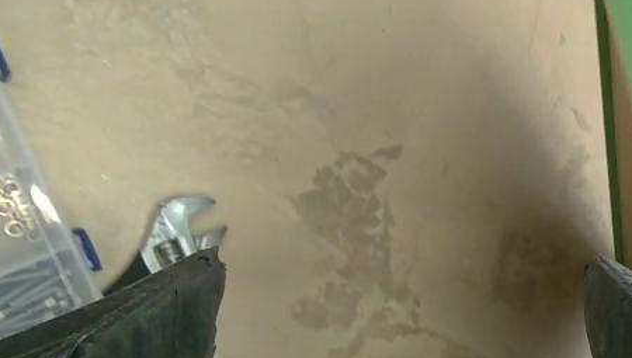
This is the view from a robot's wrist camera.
The extra depth of point 603,181 over point 431,124 is 123 mm.
The difference in camera distance, point 569,254 minus point 297,257, is 154 mm.
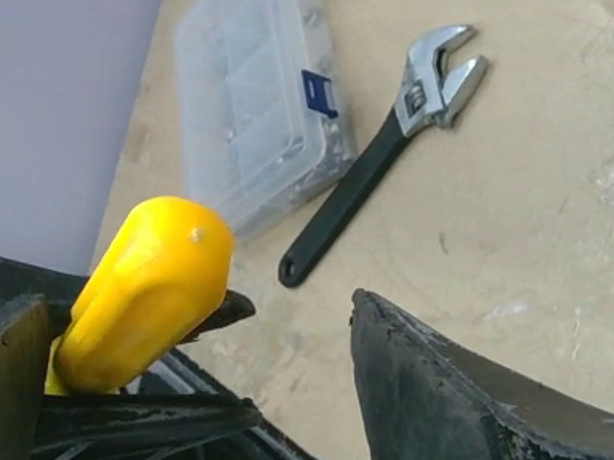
The extra depth of point 146,95 over point 372,106 is 255 mm.
The difference in camera distance, point 100,137 minus point 436,375, is 599 mm.
